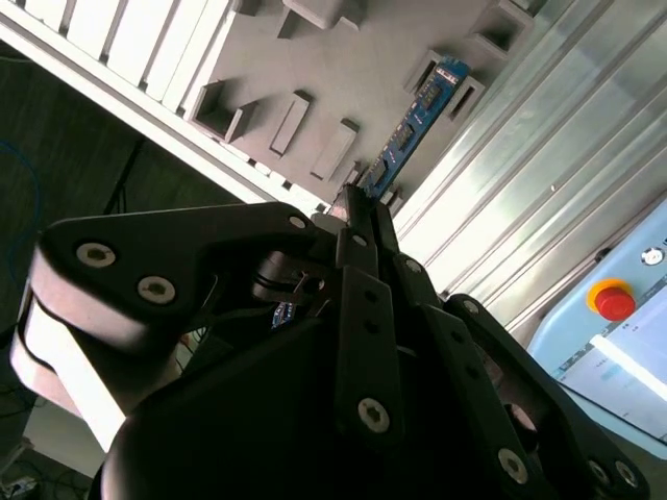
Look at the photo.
Input: what is distance between the red stop button at (613, 301) and pixel (268, 415)
Output: It's about 15.2 inches.
Input: Check if the tray at (344, 63) is closer to camera than pixel (163, 150). Write 1 for yes and 0 for no.
Output: 1
Input: dist pixel (163, 150) to the tray at (344, 63)?
Output: My estimate is 42.4 inches.
Input: What is the true 3D distance from pixel (621, 354) to pixel (485, 197)?
Output: I'd say 8.3 inches.
Input: Taking 5 inches as the threshold, is pixel (366, 431) beyond it from the camera? Write 1 for yes and 0 for no.
Output: 0
Input: Which one is more distant from the lens: the red stop button at (613, 301) or pixel (425, 307)?
Output: The red stop button at (613, 301), by depth.
